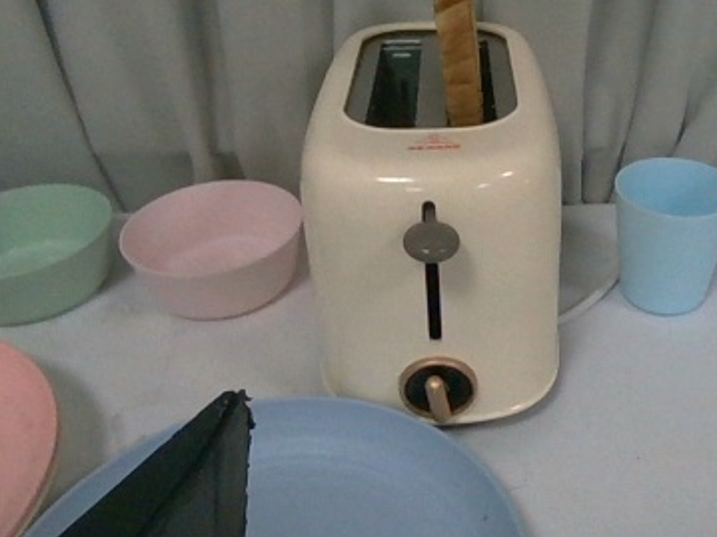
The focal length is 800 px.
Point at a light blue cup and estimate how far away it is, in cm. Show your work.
Location: (680, 252)
Edge pixels: (677, 158), (677, 312)
Size in pixels = 312 − 158 = 154 px
True size ≈ 10.3 cm
Distance from the camera = focal length × true size ÷ size in pixels = 800 × 10.3 ÷ 154 = 53.5 cm
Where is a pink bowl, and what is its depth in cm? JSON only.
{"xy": [212, 248], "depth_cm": 58.2}
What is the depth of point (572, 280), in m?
0.556
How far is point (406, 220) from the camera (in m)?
0.361
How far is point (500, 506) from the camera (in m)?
0.366
